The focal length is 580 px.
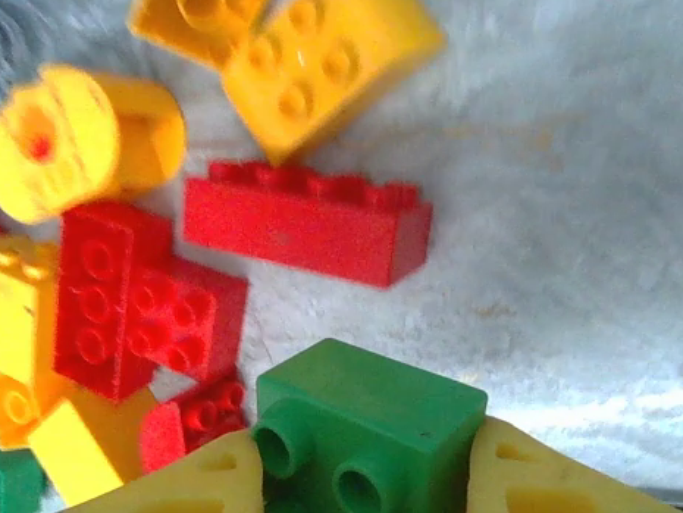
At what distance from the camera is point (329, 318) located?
0.608 feet

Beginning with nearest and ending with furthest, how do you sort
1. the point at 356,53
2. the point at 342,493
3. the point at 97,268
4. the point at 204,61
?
the point at 342,493 → the point at 356,53 → the point at 204,61 → the point at 97,268

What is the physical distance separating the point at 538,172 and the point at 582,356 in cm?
5.1

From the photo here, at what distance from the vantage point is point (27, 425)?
0.750ft

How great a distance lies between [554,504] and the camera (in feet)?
0.233

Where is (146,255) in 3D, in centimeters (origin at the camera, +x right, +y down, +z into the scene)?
(-6.4, -0.1, 19.1)

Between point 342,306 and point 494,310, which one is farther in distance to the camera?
point 342,306

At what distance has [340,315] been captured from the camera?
18.3 cm

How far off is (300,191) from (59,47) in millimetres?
128

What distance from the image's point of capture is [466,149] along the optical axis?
0.157 metres

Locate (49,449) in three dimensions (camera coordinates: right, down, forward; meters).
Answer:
(-0.104, 0.069, 0.207)

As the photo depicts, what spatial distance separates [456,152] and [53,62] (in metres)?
0.158

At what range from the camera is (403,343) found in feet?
0.577

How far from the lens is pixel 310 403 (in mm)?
83

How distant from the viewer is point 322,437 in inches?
3.27

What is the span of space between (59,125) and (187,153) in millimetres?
40

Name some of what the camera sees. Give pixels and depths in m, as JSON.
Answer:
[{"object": "long red brick", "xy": [307, 222], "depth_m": 0.146}, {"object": "green brick", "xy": [369, 459], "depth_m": 0.077}]

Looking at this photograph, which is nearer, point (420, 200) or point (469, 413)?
point (469, 413)
